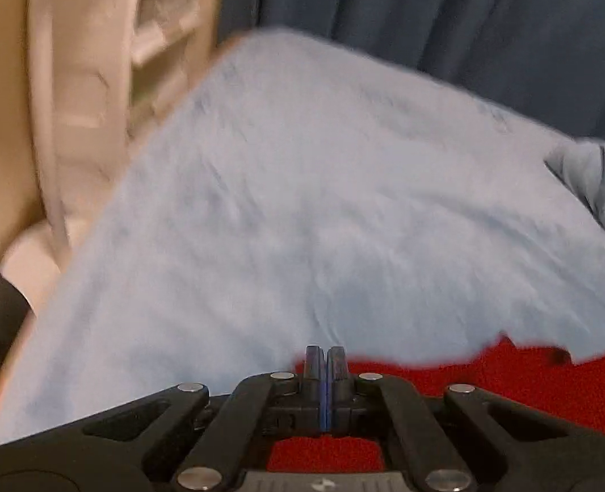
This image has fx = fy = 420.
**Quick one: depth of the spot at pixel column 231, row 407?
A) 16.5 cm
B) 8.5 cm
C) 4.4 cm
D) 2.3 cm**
B)

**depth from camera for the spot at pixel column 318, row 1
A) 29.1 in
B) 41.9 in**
B)

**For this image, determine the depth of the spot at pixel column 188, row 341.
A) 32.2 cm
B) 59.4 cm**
A)

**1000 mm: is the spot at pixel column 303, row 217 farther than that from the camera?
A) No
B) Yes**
A)

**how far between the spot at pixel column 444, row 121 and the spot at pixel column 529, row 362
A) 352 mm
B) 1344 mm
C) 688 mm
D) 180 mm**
C)

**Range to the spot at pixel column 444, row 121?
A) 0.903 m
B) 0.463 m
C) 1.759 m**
A)

